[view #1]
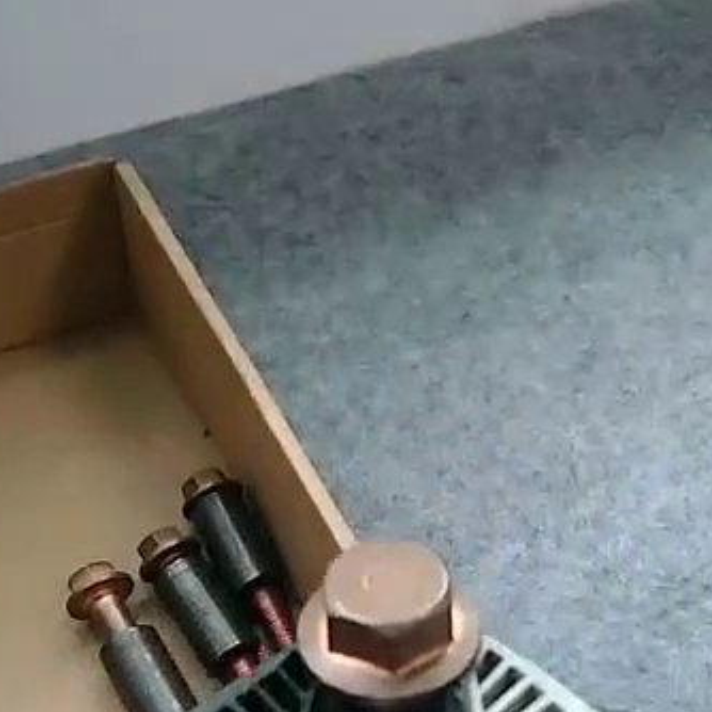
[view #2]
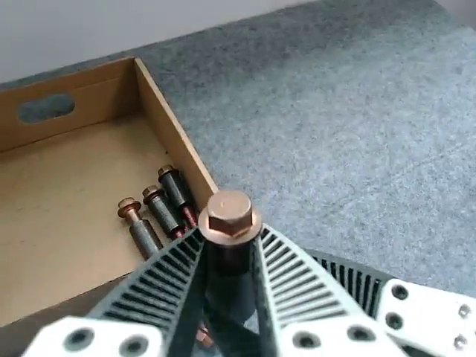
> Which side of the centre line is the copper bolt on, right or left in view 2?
Left.
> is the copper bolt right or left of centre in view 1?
Left.
